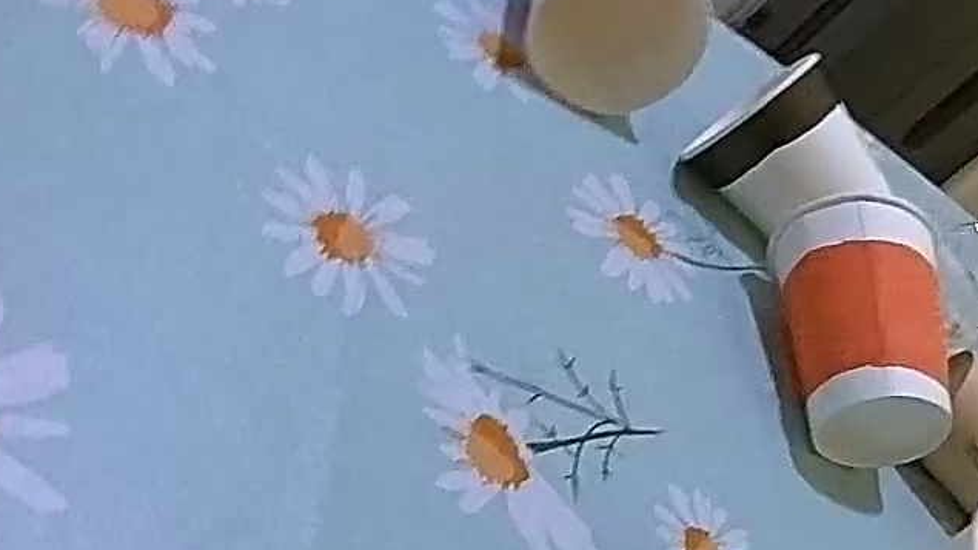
Query: If you kept only the pixel columns with index below width / 2, would the orange-sleeved cup still be visible?
Result: no
Query: Which side edge of the frame is the orange-sleeved cup farthest from: right or left?
Result: left
